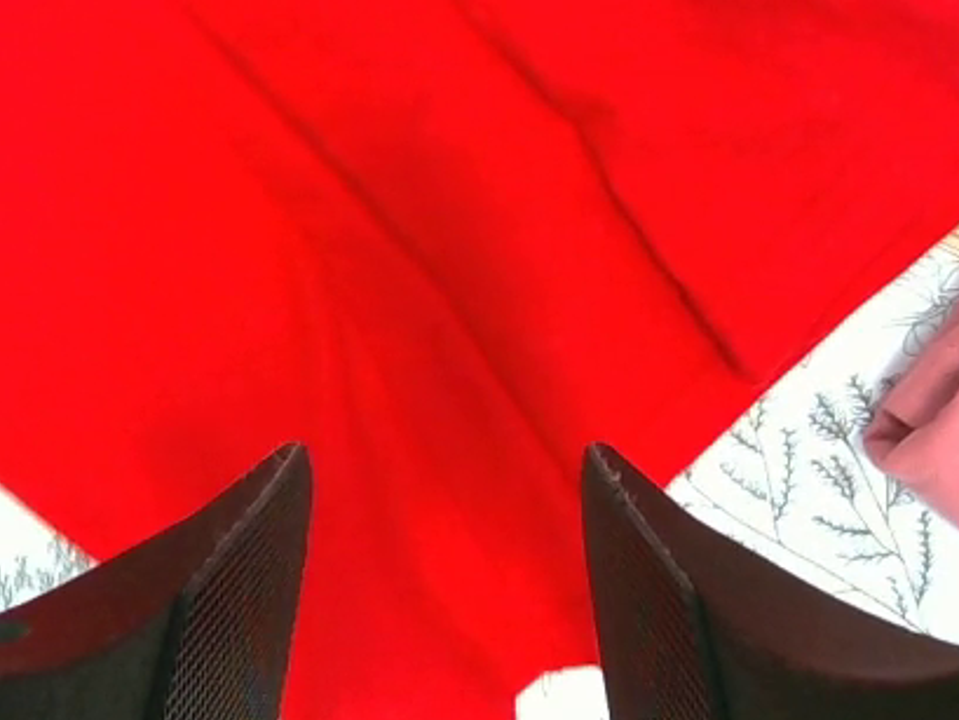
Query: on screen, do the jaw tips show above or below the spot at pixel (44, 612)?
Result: Above.
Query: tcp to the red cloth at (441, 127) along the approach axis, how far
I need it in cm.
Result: 9.6cm forward.
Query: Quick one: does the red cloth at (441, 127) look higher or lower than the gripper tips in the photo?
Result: Higher.
